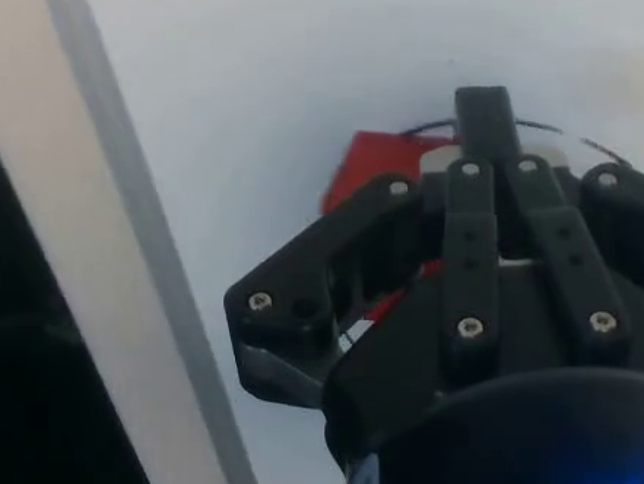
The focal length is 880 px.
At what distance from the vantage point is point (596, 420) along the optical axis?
4.57 inches

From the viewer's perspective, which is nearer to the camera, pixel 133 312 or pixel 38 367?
pixel 133 312

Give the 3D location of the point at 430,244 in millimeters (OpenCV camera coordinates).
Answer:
(25, 1, 201)

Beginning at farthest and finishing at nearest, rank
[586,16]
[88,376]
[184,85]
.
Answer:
[88,376] → [184,85] → [586,16]

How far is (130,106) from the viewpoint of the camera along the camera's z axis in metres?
0.355

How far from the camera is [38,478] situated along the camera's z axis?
2.258 feet

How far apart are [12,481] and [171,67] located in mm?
476

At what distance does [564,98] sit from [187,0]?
0.136 metres

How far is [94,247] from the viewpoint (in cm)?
41.3

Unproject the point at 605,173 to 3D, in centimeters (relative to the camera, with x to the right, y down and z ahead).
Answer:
(6.3, -1.5, 19.4)

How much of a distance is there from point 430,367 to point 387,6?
0.182m

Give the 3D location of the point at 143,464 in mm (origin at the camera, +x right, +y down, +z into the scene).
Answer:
(-101, 126, 513)

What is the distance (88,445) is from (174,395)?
7.49 inches

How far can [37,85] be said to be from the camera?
36.5 cm

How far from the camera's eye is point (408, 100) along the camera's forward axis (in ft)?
1.035

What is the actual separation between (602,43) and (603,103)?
0.021 meters

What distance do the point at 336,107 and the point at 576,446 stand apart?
22.8cm

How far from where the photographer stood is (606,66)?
28.6cm

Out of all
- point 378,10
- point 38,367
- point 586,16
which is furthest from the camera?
point 38,367

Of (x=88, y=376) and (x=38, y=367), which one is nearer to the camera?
(x=88, y=376)

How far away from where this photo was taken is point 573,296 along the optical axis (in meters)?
0.146

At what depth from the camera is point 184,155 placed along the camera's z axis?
0.362m

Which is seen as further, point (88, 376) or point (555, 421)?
point (88, 376)
